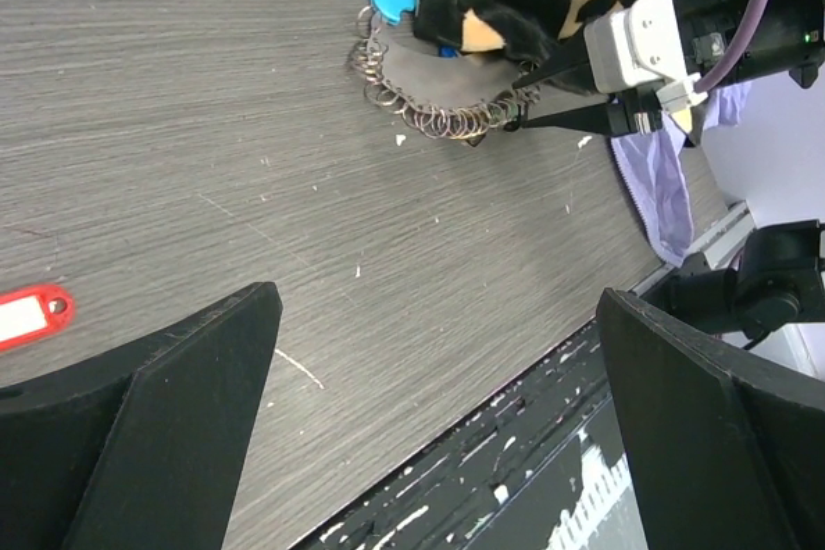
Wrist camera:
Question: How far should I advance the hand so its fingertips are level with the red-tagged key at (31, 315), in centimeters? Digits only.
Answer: 3.3

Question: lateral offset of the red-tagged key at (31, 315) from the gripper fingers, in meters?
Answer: left 0.169

